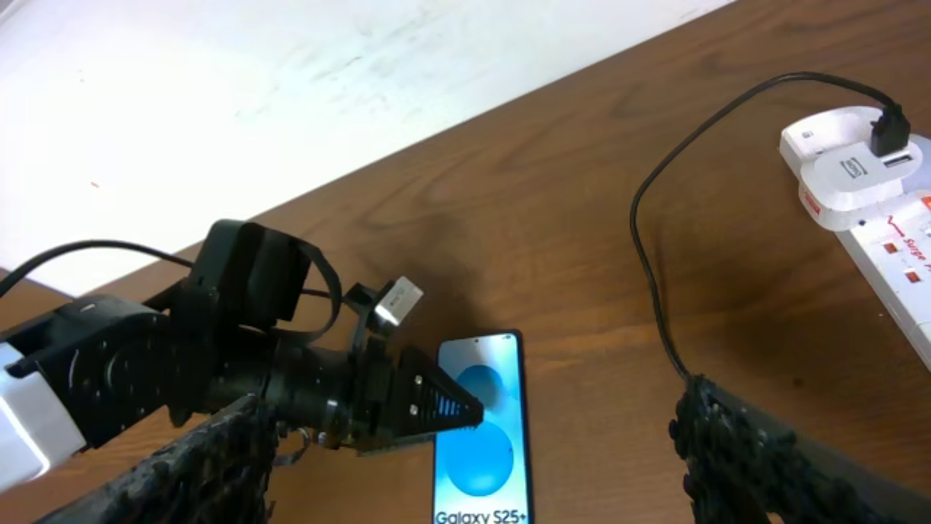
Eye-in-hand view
To slide the socket near (901, 249) away from the centre of the photo, which side of it should I push, left or right?
Left.

Scanning the photo from top to bottom, do you reach the socket near (901, 249) before the plug near (895, 134)?
No.

